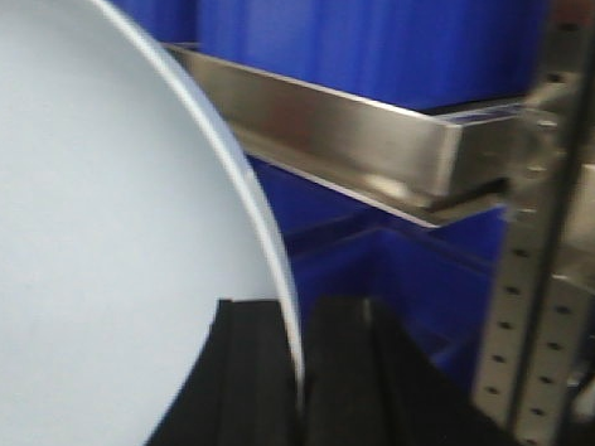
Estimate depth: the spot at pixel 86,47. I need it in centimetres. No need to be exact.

It's about 13 cm away.

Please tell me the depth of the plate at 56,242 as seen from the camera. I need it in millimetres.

Maybe 144 mm.

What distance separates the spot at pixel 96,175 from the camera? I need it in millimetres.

Estimated at 138 mm.

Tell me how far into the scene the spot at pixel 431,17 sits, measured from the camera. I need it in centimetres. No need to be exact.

The depth is 64 cm.

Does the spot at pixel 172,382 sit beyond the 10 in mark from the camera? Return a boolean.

false

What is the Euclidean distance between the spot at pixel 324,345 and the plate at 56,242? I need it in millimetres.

I get 76 mm.

